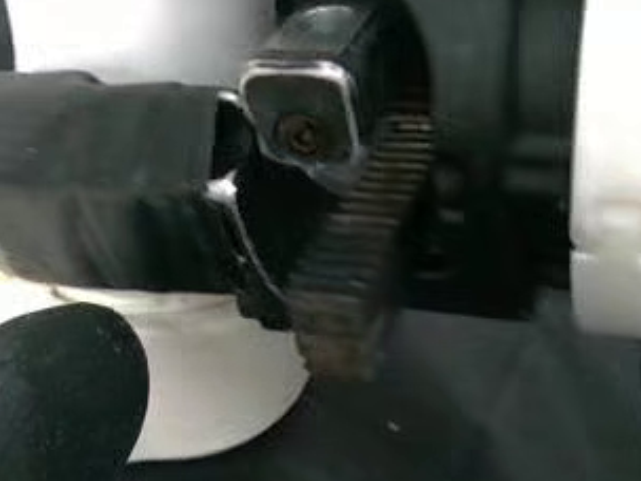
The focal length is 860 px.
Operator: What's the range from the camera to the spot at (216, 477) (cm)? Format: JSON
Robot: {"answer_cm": 15.8}
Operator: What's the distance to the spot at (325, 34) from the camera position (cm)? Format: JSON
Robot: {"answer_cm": 8.1}
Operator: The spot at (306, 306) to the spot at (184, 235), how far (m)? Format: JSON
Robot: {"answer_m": 0.017}
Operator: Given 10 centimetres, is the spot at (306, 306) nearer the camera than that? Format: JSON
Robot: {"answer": true}
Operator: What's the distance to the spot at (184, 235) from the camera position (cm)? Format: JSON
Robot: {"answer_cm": 8.9}
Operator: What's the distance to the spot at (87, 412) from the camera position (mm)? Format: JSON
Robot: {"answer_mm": 80}
